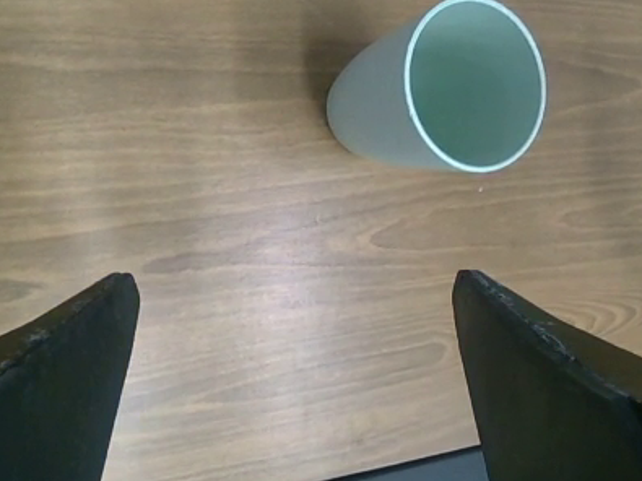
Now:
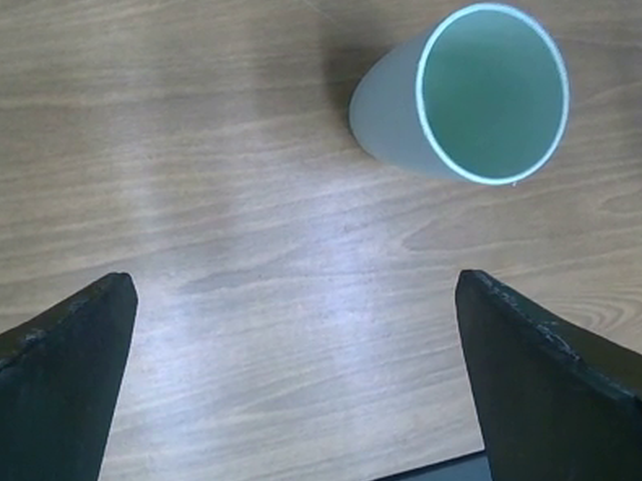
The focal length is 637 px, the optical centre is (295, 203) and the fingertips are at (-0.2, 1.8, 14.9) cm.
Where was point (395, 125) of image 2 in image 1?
[377, 109]
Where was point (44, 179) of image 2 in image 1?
[12, 141]
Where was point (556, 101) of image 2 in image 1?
[535, 98]
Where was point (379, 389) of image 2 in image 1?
[339, 385]
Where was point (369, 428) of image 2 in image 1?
[327, 425]
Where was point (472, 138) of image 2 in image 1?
[454, 127]
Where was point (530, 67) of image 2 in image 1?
[511, 63]
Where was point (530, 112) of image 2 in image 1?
[509, 107]
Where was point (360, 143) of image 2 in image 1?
[335, 135]
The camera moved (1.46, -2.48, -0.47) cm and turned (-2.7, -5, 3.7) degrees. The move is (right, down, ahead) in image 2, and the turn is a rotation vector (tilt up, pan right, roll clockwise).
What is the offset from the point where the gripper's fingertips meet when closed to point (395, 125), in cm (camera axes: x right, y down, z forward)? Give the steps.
Same point in image 1: (377, 109)
Lens distortion: small
Corrected for the turn = (377, 109) rotated by (2.7, 5, -3.7) degrees = (428, 69)
Shift in y = 69 - 125 = -56 px
Pixels from centre = 69 - 203 = -134 px
Depth = (focal length * move down - pixels from centre * move ahead) / shift = (637 * (-2.48) - (-134) * (-0.47)) / (-56) = (-1579.76 - 62.98) / (-56) = -1642.74 / (-56) = 29.3 cm
Right of the camera = (x - centre x) * depth / focal length = (395 - 295) * 29.3 / 637 = 4.6 cm
Down from the camera = (y - centre y) * depth / focal length = (125 - 203) * 29.3 / 637 = -3.6 cm
Offset = (right, down, depth) - fingertips = (4.6, -3.6, 29.3) - (-0.2, 1.8, 14.9) = (4.8, -5.4, 14.4) cm
Between the fingers? no
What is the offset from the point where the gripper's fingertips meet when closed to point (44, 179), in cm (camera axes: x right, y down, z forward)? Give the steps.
Same point in image 1: (12, 141)
Lens distortion: small
Corrected for the turn = (12, 141) rotated by (2.7, 5, -3.7) degrees = (71, 129)
Shift in y = 129 - 179 = -50 px
Pixels from centre = 129 - 203 = -74 px
Depth = (focal length * move down - pixels from centre * move ahead) / shift = (637 * (-2.48) - (-74) * (-0.47)) / (-50) = (-1579.76 - 34.78) / (-50) = -1614.54 / (-50) = 32.3 cm
Right of the camera = (x - centre x) * depth / focal length = (44 - 295) * 32.3 / 637 = -12.7 cm
Down from the camera = (y - centre y) * depth / focal length = (179 - 203) * 32.3 / 637 = -1.2 cm
Offset = (right, down, depth) - fingertips = (-12.7, -1.2, 32.3) - (-0.2, 1.8, 14.9) = (-12.5, -3.0, 17.4) cm
Between the fingers? no
